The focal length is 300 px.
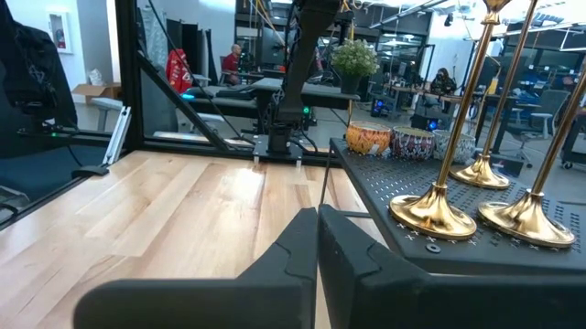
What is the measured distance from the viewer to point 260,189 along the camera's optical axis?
59.5cm

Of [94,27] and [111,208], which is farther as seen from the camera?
[94,27]

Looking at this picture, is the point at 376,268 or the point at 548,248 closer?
the point at 376,268

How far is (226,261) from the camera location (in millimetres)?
375

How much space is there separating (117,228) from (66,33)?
335.9 cm

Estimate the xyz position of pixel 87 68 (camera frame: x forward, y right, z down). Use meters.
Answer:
(2.987, -2.090, -0.994)

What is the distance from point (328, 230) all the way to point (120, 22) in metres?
0.749

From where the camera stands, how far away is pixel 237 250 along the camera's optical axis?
400 mm

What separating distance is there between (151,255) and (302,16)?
18.44 inches

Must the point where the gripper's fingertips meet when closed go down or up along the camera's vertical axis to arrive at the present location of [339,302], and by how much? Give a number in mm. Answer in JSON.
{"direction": "down", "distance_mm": 19}

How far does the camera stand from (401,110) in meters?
3.933

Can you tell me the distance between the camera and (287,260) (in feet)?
0.210

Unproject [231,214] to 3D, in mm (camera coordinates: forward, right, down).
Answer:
(492, -103, 80)

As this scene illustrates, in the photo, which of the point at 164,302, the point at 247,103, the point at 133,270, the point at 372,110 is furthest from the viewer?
the point at 372,110

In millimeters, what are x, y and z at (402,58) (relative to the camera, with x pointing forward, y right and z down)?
(4021, 1483, -1455)

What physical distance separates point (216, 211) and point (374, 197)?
30.2 cm

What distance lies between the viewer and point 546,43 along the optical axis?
371.9 cm

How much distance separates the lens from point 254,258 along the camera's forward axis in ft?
1.275

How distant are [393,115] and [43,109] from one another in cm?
374.2

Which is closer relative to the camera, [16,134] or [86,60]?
[16,134]

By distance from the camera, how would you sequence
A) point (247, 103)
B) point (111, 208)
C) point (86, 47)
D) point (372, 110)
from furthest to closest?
point (372, 110) > point (86, 47) > point (247, 103) > point (111, 208)

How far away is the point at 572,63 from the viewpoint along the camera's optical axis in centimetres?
374.2

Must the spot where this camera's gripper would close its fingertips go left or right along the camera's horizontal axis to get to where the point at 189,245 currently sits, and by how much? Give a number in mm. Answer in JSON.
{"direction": "left", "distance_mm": 151}

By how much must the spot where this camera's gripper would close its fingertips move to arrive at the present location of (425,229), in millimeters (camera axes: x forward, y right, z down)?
(110, 87, 29)

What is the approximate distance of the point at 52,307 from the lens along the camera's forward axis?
285 mm

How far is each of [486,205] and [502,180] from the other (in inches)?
3.94

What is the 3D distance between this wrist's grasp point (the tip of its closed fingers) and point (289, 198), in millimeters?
460
